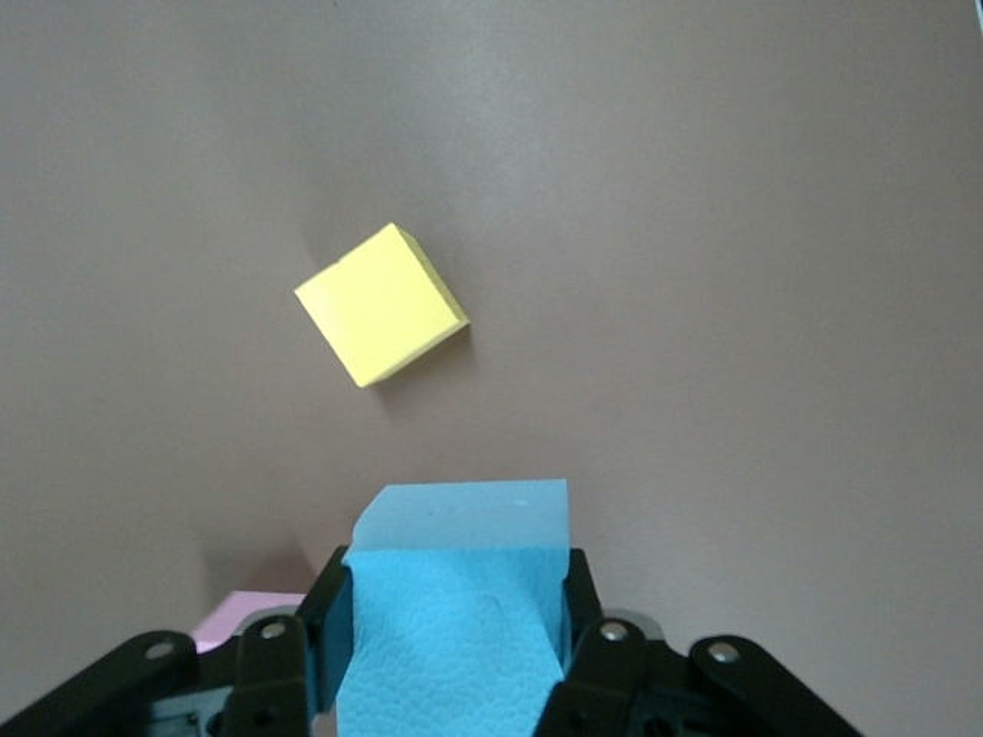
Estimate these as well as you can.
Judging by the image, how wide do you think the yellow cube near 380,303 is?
approx. 6.5 cm
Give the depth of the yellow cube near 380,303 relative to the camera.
approx. 30.3 cm
